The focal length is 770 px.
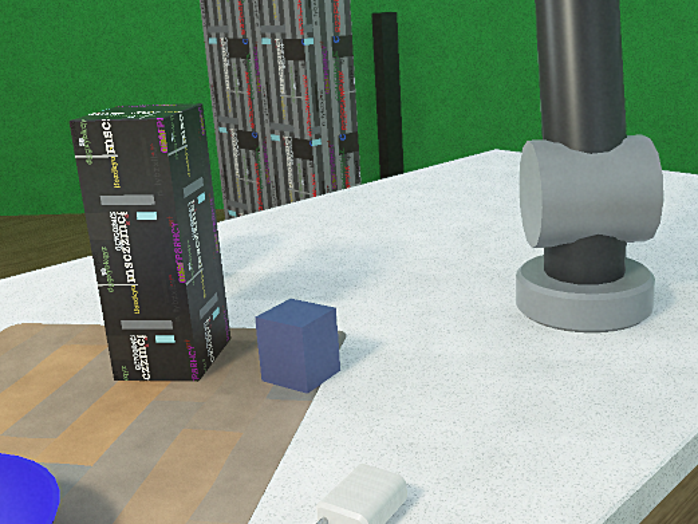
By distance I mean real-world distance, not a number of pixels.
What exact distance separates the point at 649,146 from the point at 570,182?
0.256 ft

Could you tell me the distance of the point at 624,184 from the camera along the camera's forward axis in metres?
0.61

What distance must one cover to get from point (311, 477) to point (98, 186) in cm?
25.7

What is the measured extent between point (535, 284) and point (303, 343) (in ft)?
0.71

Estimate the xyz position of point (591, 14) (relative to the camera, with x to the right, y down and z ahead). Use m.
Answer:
(0.198, -0.203, 0.612)

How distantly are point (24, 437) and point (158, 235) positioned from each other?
0.531 ft

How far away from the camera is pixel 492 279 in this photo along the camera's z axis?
769mm

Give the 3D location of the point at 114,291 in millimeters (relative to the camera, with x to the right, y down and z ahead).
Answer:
(-173, 22, 588)

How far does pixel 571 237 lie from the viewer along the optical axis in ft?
2.07

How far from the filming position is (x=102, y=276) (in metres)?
0.59

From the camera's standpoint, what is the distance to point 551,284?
2.127 ft

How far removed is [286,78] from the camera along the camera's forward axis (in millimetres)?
2311

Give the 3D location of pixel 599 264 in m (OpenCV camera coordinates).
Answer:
(0.211, 0.002, 0.636)

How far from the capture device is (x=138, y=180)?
55.5cm

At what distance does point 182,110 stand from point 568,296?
1.108 feet

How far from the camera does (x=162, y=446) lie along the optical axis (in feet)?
1.70

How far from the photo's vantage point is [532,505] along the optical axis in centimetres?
42.7
